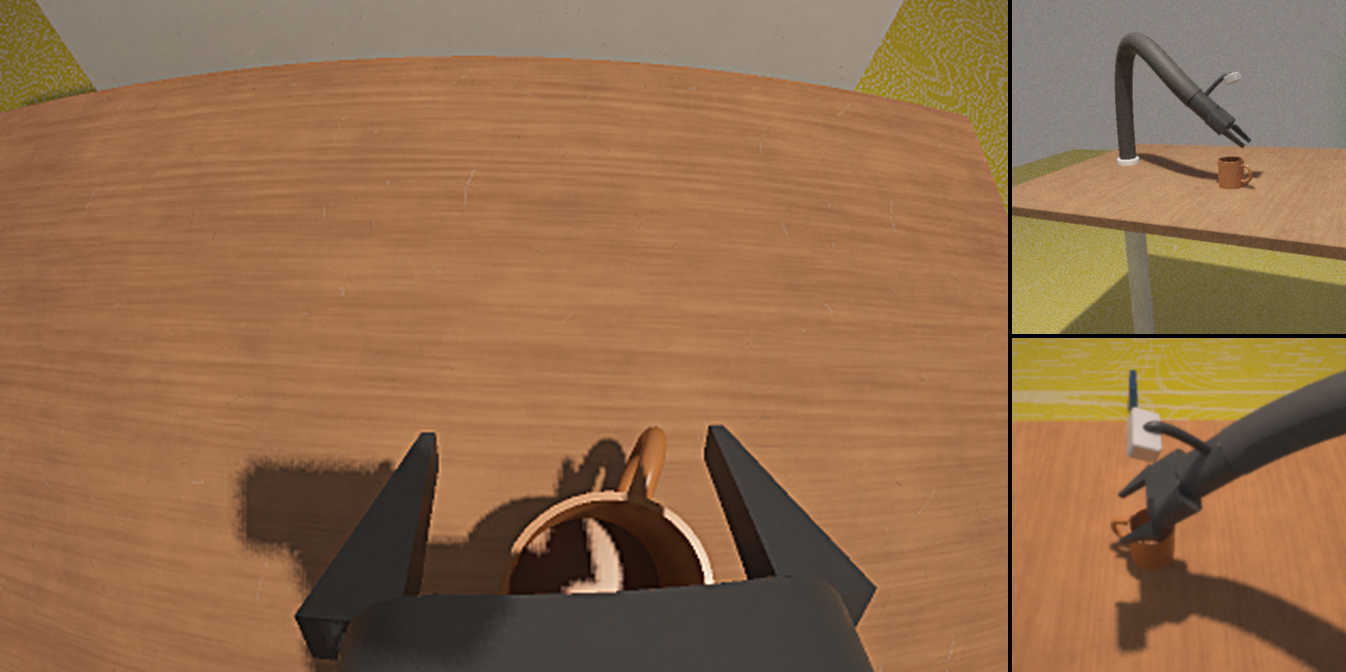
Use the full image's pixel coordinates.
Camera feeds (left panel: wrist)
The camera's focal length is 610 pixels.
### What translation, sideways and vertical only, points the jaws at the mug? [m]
0.027 right, then 0.106 down

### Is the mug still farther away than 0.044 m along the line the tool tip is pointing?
Yes

